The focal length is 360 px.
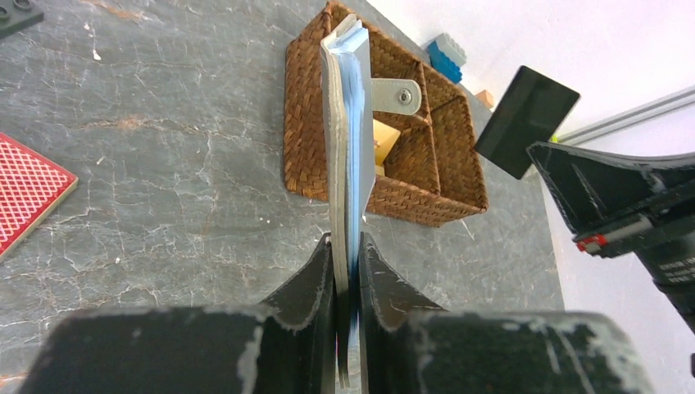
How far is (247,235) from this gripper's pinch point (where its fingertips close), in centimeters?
18.2

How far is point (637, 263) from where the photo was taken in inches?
27.62

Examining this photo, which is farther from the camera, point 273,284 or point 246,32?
point 246,32

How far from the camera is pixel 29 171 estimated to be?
20.5 cm

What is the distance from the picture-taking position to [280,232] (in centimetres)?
33.0

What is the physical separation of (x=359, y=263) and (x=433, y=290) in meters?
0.375

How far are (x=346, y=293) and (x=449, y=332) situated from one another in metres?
0.067

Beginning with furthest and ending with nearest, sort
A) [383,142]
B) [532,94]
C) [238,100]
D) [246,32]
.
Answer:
1. [383,142]
2. [246,32]
3. [238,100]
4. [532,94]

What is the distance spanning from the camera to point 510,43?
65.0 centimetres

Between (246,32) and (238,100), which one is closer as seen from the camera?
(238,100)

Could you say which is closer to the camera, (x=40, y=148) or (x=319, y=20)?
(x=40, y=148)

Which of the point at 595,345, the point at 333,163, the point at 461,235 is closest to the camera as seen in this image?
the point at 595,345

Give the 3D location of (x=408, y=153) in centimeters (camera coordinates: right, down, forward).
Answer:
(6.8, -5.5, 43.4)

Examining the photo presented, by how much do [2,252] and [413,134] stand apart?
1.227ft

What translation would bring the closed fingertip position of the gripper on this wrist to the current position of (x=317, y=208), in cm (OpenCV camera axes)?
(-3.5, -0.7, 21.8)

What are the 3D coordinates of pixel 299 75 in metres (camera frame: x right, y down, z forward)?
(-0.055, -0.126, 0.364)

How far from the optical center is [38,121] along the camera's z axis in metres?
0.231

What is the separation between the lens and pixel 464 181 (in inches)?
19.30

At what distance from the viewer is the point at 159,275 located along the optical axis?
252 mm

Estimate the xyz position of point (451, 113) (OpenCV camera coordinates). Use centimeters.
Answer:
(14.8, -12.6, 52.9)

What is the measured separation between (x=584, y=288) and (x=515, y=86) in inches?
25.73

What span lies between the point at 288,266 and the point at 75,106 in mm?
203

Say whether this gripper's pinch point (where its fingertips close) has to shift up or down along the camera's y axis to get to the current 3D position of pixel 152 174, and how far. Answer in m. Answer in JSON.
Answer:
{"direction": "up", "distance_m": 0.037}

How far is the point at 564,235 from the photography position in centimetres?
81.8

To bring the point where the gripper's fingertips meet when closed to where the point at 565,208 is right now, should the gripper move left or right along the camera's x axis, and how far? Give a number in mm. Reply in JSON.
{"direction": "right", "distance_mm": 172}

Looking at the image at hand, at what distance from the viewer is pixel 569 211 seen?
281 millimetres

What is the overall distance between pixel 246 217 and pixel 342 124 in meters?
0.237
